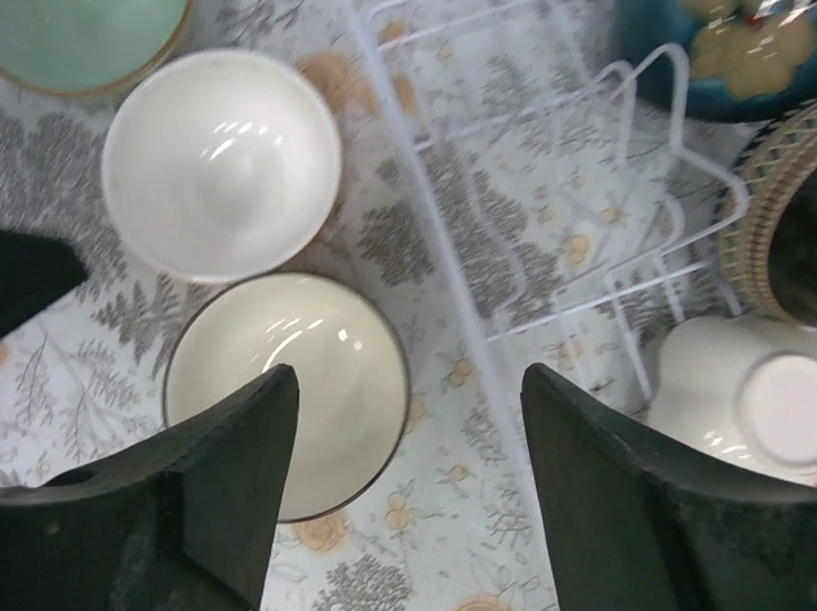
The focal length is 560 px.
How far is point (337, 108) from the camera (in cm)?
33.0
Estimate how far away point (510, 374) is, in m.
0.313
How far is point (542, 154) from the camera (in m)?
0.325
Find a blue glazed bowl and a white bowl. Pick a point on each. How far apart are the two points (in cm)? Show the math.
Blue glazed bowl: at (773, 50), depth ≈ 22.3 cm
White bowl: at (222, 150), depth ≈ 31.4 cm
Gap in the image plane ≈ 25.3 cm
Depth gap = 31.4 - 22.3 = 9.1 cm
Distance = √(gap in the image plane² + depth gap²) = √(25.3² + 9.1²) = 26.9 cm
